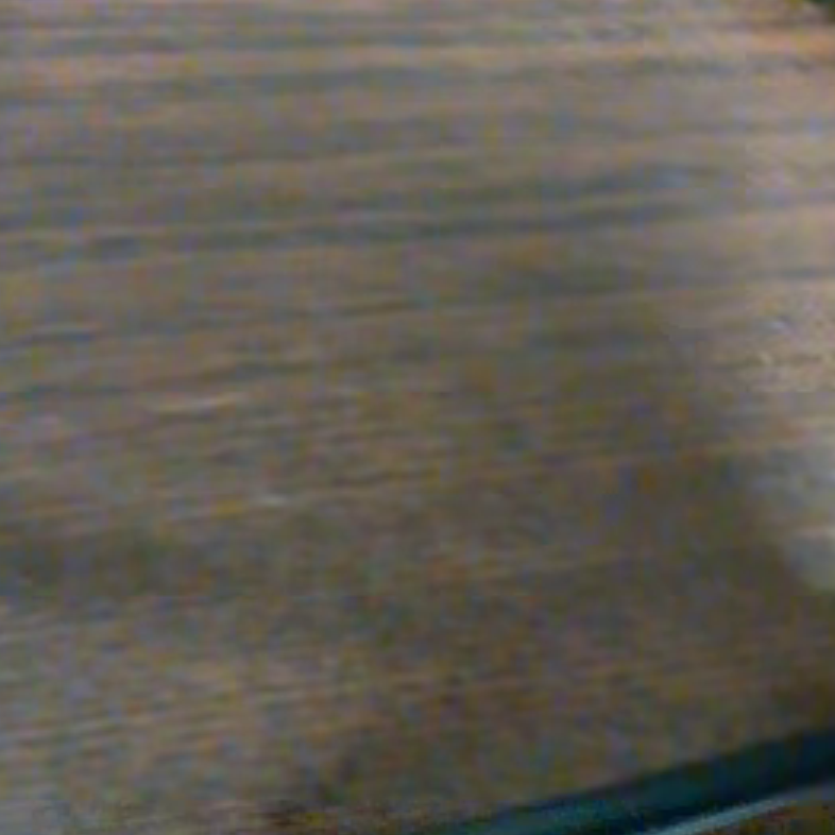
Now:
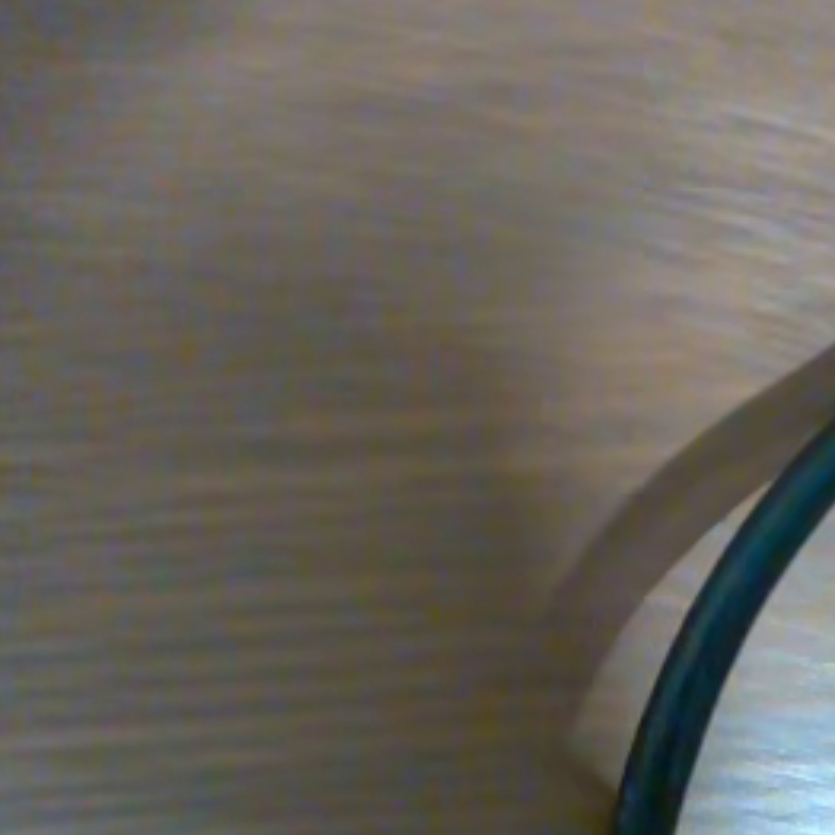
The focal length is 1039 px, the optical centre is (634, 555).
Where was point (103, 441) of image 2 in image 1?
out of view
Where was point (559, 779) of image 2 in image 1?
out of view
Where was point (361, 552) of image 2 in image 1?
out of view
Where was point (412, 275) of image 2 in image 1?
out of view
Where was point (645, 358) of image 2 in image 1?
out of view
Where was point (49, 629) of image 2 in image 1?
out of view
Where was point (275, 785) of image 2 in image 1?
out of view
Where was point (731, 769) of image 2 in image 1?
out of view
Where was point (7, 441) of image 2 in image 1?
out of view
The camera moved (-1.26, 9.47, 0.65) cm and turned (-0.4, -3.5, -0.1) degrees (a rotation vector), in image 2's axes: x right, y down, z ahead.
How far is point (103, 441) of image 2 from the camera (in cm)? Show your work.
Same point in image 1: out of view, so can't triangulate
Estimated depth ≈ 9.4 cm
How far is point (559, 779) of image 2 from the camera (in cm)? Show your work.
Same point in image 1: out of view, so can't triangulate
Estimated depth ≈ 9.9 cm
